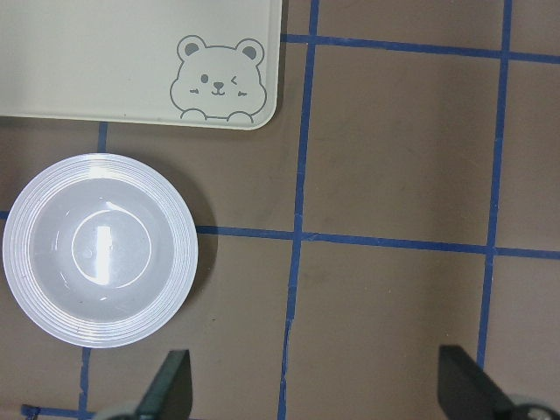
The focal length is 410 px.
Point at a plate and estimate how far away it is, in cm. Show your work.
Location: (17, 255)
Opposite edges: (100, 154), (100, 347)
Size in pixels = 347 - 154 = 193 px
True size: about 22.1 cm
Distance from the camera = focal length * true size / size in pixels = 410 * 22.1 / 193 = 46.9 cm
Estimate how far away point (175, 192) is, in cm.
46.2
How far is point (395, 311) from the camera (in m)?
0.500
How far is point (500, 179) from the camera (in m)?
0.497
